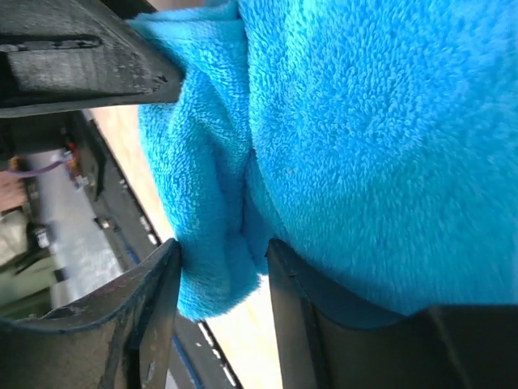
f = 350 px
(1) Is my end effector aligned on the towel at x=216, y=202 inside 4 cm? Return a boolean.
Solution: True
